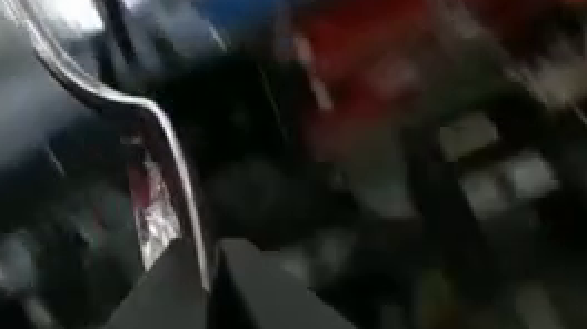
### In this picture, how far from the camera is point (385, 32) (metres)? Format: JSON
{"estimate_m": 2.646}

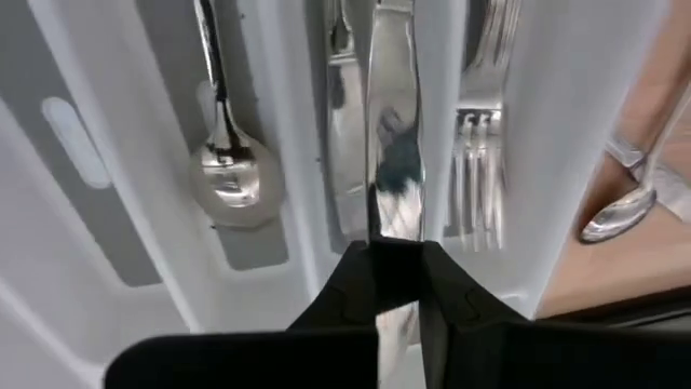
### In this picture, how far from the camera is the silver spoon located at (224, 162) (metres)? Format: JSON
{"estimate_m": 0.149}

